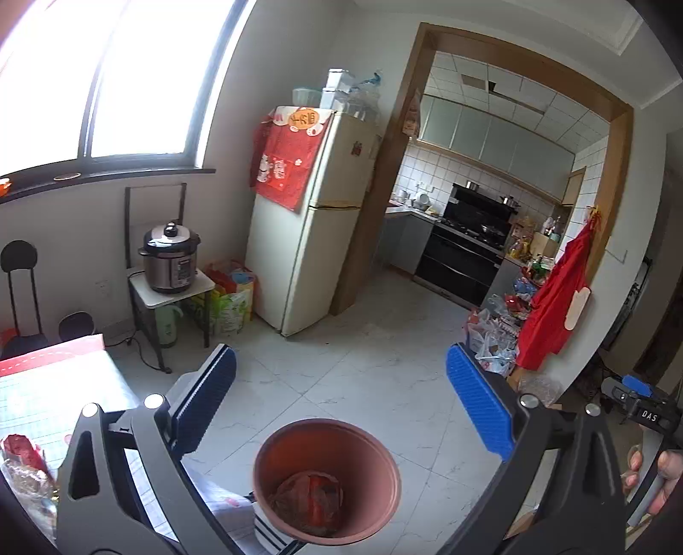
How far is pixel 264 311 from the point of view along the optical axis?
1.664 metres

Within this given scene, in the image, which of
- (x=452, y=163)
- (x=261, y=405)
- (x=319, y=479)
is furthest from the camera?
(x=452, y=163)

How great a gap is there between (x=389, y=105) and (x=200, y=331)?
185.5 centimetres

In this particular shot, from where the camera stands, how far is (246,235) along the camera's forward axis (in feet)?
5.736

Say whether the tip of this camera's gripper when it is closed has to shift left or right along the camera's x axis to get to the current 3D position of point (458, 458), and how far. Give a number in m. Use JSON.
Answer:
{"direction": "right", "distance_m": 0.630}

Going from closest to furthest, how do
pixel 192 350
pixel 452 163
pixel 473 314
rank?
pixel 192 350, pixel 473 314, pixel 452 163

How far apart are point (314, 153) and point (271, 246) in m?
0.590

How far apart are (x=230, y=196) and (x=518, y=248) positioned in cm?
287.6

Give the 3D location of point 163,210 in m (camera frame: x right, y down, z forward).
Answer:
(-0.940, -0.337, 1.126)

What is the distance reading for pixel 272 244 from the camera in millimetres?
1486

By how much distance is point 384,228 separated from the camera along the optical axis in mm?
2591

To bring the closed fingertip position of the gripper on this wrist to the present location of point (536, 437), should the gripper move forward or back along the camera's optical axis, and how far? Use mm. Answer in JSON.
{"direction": "back", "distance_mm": 82}

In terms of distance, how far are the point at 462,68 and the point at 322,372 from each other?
267.2 cm

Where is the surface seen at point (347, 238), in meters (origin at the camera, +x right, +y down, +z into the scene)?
(0.036, -0.228, 1.691)

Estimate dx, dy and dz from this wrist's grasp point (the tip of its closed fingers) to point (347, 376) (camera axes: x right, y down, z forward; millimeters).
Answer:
(31, 575, 1361)

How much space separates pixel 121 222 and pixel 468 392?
4.738 ft

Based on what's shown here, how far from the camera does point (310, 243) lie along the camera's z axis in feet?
4.535

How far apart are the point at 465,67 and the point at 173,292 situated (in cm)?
267.5

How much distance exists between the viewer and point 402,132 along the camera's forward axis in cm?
153.3

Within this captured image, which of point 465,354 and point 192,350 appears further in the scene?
point 192,350

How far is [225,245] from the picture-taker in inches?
63.81

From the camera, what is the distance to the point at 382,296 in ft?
8.410

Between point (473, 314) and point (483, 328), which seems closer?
point (483, 328)

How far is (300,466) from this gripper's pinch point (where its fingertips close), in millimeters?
497

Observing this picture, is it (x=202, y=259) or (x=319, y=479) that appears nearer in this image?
(x=319, y=479)

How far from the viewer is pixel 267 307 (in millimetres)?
1638

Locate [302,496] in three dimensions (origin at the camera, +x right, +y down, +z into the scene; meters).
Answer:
(-0.082, 0.464, 0.399)
